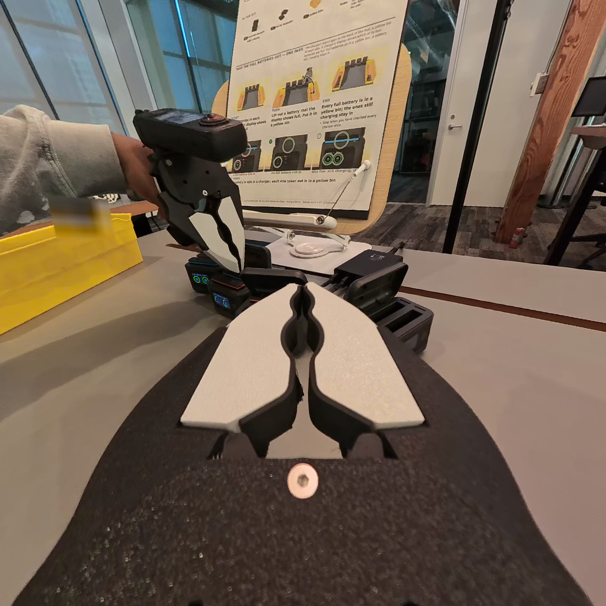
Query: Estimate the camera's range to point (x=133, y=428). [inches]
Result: approximately 2.5 inches
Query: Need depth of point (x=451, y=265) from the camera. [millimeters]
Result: approximately 438 millimeters
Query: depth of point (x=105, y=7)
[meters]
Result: approximately 2.963 meters
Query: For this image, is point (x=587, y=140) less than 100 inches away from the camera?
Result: yes
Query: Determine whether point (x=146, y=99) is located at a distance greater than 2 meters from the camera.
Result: yes
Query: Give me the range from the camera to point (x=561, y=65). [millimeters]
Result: approximately 1605 millimeters
